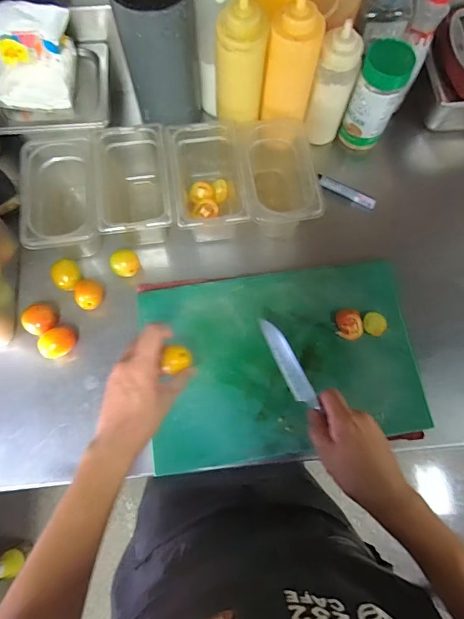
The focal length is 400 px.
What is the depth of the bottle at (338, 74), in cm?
61.8
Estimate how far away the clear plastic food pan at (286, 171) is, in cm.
63.2
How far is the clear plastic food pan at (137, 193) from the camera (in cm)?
62.4
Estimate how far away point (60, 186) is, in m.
0.56
